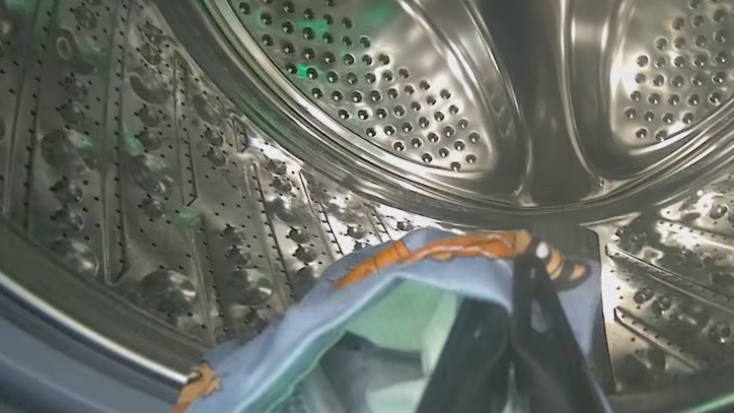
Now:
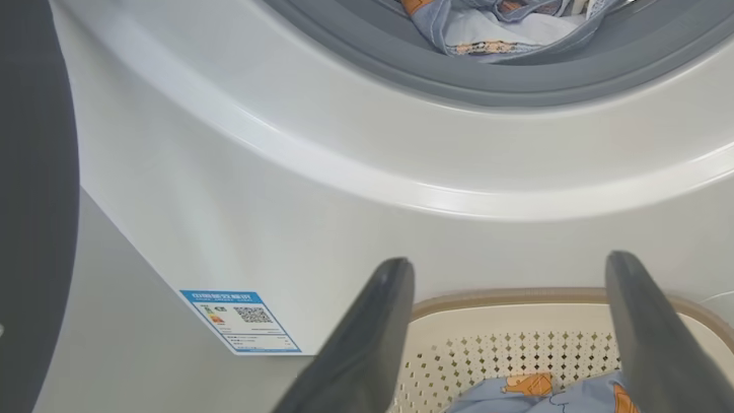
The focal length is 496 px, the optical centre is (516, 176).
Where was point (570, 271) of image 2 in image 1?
out of view
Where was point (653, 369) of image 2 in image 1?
on the gripper
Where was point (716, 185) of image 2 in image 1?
out of view
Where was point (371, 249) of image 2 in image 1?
out of view
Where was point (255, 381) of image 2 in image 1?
out of view
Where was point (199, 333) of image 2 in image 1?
out of view
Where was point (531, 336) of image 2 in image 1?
out of view
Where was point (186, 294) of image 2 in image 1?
out of view
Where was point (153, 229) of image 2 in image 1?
out of view
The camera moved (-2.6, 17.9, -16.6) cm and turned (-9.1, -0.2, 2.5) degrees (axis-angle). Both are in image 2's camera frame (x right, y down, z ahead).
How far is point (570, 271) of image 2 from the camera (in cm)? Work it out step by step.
Same point in image 1: out of view, so can't triangulate
Depth by eye: about 38.4 cm
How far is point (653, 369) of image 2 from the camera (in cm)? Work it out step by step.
Same point in image 1: it moves with the camera, so can't triangulate
Depth by eye: about 7.8 cm
